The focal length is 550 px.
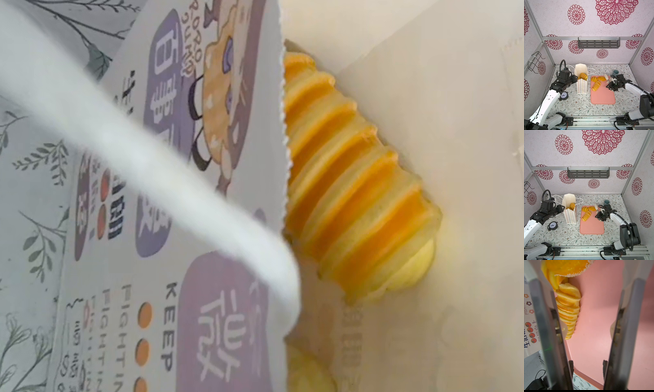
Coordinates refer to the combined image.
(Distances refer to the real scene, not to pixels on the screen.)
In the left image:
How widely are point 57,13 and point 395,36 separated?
229mm

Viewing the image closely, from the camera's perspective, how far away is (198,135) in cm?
15.7

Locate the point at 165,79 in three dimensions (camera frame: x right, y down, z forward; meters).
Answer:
(-0.033, -0.039, 0.196)

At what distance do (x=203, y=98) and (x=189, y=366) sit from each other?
6.9cm

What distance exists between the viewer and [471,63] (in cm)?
21.7

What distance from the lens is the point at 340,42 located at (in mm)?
258

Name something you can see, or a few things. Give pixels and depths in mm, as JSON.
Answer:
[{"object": "white paper bag", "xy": [477, 11], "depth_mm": 210}, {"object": "spiral roll", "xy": [351, 191], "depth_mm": 229}]

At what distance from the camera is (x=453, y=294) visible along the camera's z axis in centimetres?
22.4

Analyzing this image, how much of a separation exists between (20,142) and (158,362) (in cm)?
21.0

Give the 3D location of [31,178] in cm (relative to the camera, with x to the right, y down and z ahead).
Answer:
(-13.1, -1.1, 33.7)

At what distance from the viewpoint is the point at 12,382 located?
0.312 metres

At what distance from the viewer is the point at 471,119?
8.64 inches

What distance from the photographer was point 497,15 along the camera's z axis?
0.204 meters

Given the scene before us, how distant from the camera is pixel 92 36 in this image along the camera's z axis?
1.217 feet
